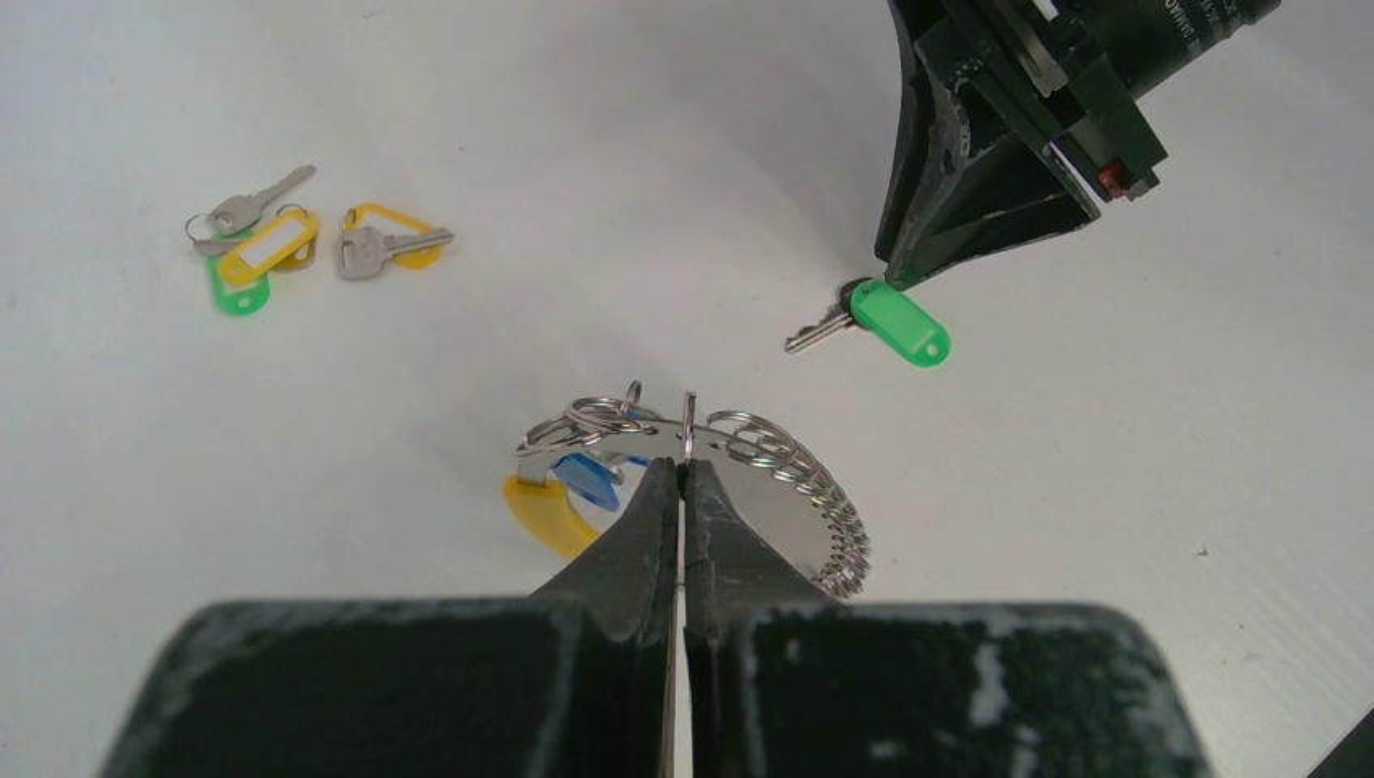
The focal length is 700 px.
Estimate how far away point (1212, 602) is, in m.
0.258
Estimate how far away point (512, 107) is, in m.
0.354
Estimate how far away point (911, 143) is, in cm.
25.4
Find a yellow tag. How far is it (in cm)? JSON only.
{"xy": [294, 230], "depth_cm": 31.6}
